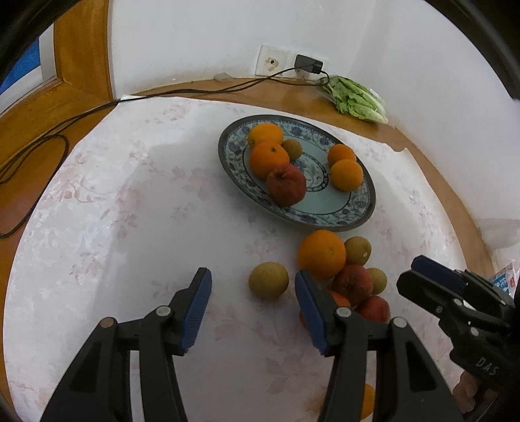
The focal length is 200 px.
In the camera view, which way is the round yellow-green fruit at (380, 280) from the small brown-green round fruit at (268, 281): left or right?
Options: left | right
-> right
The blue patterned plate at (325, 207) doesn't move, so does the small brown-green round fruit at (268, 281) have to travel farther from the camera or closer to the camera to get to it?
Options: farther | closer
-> farther
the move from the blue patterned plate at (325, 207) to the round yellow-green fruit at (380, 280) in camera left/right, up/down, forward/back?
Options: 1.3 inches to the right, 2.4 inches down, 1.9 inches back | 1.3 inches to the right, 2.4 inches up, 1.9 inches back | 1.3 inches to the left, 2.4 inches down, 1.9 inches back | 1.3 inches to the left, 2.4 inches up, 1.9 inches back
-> 1.3 inches to the right, 2.4 inches down, 1.9 inches back
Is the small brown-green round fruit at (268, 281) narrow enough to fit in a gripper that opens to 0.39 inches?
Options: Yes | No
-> No
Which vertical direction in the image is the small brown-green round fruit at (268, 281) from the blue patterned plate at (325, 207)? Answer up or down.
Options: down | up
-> down
